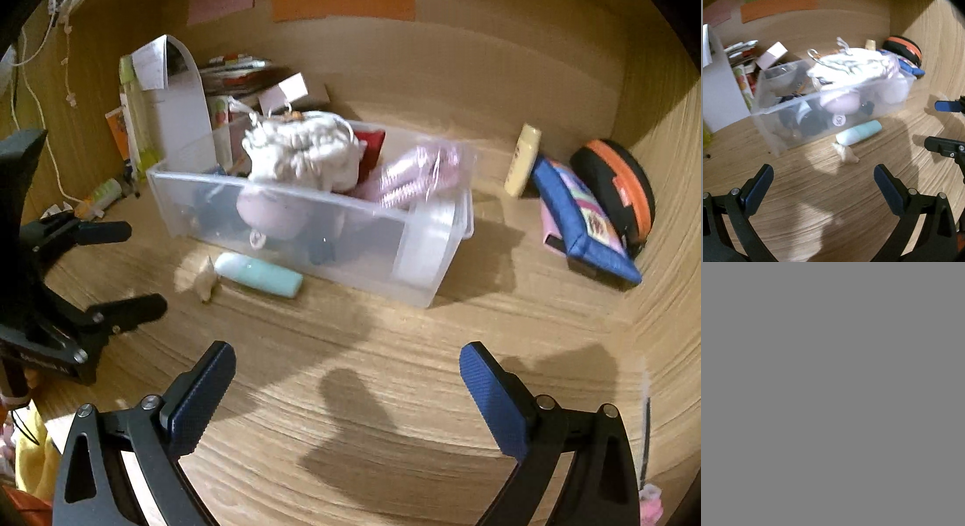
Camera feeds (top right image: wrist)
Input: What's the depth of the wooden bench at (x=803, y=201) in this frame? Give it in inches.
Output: 4.6 in
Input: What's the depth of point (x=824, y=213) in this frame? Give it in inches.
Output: 4.3 in
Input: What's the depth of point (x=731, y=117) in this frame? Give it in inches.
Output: 7.8 in
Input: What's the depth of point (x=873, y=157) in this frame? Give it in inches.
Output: 6.1 in
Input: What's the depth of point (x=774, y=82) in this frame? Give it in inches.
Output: 8.9 in
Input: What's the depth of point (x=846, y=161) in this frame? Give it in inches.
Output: 5.8 in
